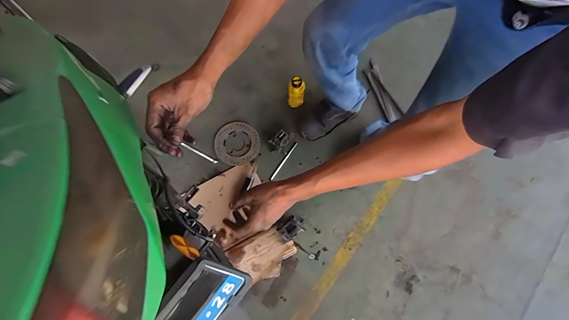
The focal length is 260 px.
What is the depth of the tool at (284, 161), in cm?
101.1
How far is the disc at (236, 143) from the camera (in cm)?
104.0
